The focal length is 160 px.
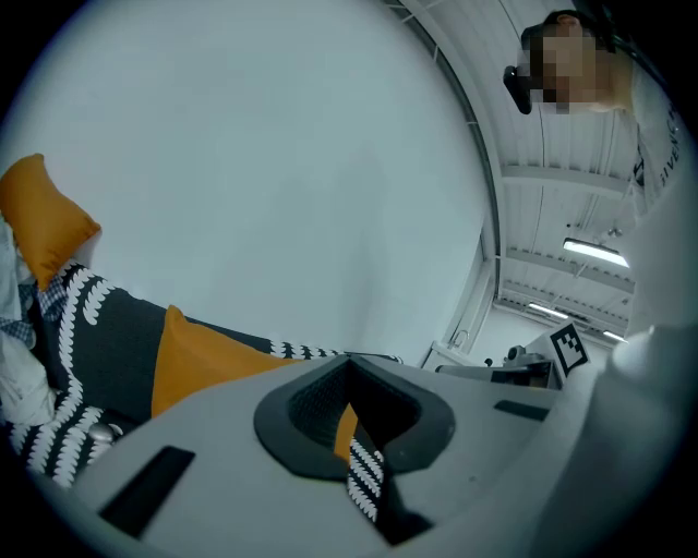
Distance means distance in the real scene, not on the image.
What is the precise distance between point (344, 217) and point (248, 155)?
1.072 ft

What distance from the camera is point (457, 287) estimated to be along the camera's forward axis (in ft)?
4.250

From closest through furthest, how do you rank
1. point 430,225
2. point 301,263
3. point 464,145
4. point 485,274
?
point 301,263 → point 430,225 → point 464,145 → point 485,274

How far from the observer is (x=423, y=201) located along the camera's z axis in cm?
74.9

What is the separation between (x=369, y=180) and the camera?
0.539 m

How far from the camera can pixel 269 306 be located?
0.432 meters

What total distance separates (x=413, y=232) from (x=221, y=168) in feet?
2.527

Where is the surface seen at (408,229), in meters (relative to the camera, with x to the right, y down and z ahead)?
(0.277, -0.221, 0.719)

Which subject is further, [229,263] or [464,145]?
[464,145]

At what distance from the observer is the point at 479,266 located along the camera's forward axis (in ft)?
7.886

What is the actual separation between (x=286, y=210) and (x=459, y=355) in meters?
1.493

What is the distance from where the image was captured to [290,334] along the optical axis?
48.5 centimetres

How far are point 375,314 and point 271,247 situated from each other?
1.648 feet

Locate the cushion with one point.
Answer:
(201, 359)

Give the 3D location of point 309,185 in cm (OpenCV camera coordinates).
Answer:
(-11.2, -26.0, 42.6)

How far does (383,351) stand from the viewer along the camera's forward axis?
0.807 metres

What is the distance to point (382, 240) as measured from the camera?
0.636 m

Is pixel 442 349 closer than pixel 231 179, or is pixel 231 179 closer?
pixel 231 179
